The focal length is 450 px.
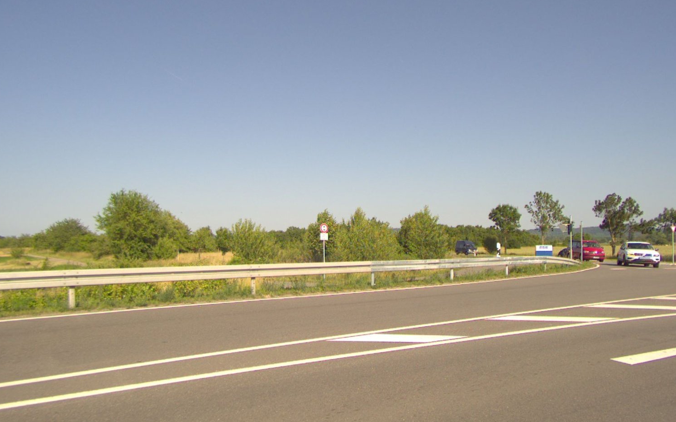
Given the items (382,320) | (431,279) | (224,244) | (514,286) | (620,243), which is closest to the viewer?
(382,320)

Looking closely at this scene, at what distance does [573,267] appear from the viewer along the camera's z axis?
22569 millimetres

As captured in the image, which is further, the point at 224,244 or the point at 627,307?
the point at 224,244

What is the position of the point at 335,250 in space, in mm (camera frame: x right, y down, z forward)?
(-256, 3144, 36957)

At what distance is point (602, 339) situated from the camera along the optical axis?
21.3 feet

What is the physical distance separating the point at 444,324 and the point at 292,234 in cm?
3850

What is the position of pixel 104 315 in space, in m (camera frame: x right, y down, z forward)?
(-4.14, 1.77, 7.60)

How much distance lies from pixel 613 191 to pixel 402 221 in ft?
137

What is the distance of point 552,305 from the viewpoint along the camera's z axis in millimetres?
9861

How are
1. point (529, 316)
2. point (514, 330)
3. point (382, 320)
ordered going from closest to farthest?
point (514, 330)
point (382, 320)
point (529, 316)

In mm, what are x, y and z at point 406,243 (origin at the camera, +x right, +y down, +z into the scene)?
(6604, 3040, 43748)

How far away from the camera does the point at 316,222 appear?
113 ft

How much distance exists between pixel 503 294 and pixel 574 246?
37475 mm

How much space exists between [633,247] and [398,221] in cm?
2341

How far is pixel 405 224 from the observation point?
160 ft

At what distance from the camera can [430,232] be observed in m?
43.5

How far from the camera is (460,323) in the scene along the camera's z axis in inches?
300

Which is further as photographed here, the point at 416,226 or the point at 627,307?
the point at 416,226

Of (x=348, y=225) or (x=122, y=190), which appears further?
(x=122, y=190)

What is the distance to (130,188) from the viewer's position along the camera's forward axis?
59805 millimetres

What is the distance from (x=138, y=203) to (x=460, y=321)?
5954cm

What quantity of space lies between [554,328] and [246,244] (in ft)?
117

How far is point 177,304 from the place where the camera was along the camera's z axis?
348 inches
